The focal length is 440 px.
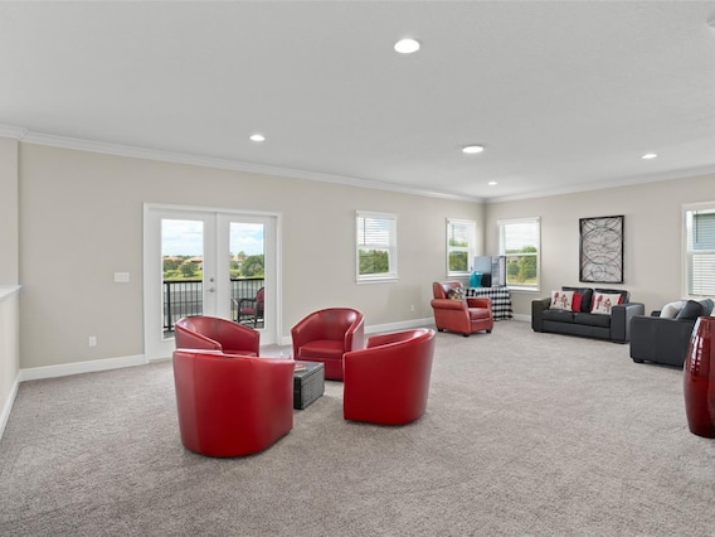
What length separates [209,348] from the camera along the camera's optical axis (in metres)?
3.78

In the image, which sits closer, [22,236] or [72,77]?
[72,77]

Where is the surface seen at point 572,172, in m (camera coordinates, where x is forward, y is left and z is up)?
(6.93, -3.34, 1.50)

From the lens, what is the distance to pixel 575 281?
834cm

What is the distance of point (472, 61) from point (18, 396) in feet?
16.2

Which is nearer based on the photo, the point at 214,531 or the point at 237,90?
the point at 214,531

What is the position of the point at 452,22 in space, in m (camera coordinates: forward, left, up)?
(2.56, -0.55, 1.42)

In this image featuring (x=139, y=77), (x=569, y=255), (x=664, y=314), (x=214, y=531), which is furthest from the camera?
(x=569, y=255)

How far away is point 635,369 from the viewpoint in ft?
17.2

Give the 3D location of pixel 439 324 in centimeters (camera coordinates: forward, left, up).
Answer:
(784, -145, -99)

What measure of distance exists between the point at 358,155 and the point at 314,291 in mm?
2321

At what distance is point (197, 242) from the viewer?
233 inches

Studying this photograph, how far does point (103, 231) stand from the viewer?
17.0 feet

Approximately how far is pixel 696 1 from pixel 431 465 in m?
3.04

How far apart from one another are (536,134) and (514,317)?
17.2 feet

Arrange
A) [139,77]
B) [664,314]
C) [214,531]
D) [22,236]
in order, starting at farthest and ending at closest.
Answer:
[664,314] > [22,236] > [139,77] > [214,531]

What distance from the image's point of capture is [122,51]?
2.88 m

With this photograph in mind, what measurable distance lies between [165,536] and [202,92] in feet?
10.2

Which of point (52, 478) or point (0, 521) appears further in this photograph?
point (52, 478)

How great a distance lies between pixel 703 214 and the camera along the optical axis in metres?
6.84

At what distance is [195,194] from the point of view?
5.86 m

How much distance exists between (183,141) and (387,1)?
11.4ft

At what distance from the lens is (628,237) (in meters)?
7.60
